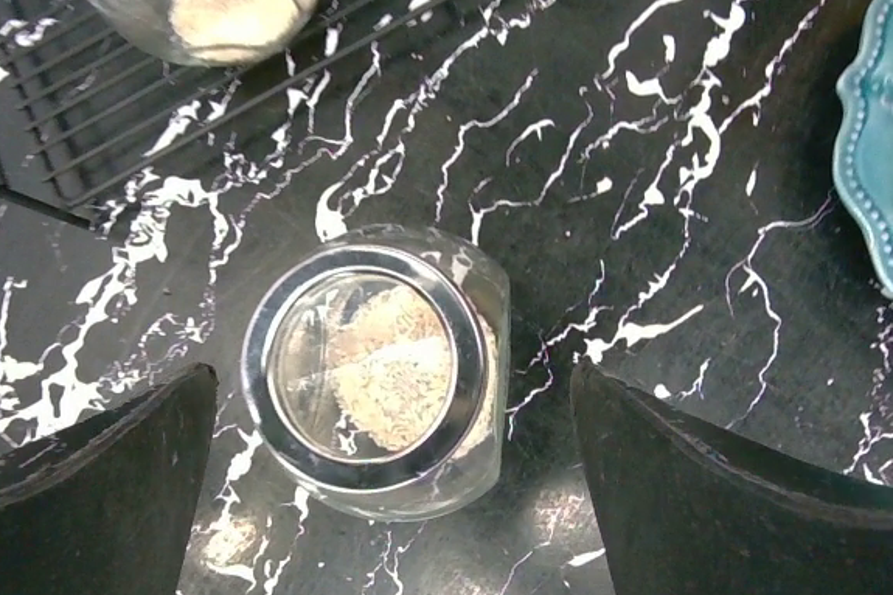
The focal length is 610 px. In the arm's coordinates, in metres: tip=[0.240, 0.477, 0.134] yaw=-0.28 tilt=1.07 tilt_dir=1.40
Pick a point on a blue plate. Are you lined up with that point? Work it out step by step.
Blue plate: pixel (864, 146)
Spot straight below the gripper: (409, 387)
Offset right in the picture ≈ 0.158 m
Offset up in the picture ≈ 0.089 m
Picture right, in the arm's axes = (cos(yaw), sin(yaw)) = (cos(-0.28), sin(-0.28)) = (0.961, -0.276)
Picture up, in the arm's axes = (-sin(yaw), cos(yaw)) = (0.276, 0.961)
Move = offset right * picture right + offset up * picture up = 0.158 * (0.961, -0.276) + 0.089 * (0.276, 0.961) = (0.176, 0.042) m
New position = tip + move = (0.240, 0.477) + (0.176, 0.042) = (0.416, 0.519) m
Length of the move = sqrt(0.176^2 + 0.042^2) = 0.181 m
Lined up (within 0.02 m)? 0.181 >= 0.02, so no
